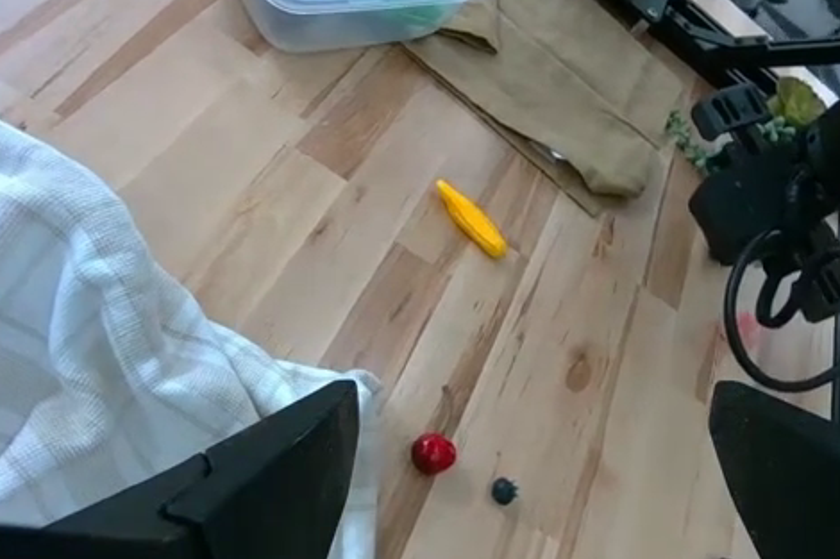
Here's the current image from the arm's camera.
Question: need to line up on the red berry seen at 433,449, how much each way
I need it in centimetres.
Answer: left 4.4 cm, down 12.1 cm

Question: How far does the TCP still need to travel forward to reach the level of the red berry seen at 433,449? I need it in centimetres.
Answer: 17.1 cm

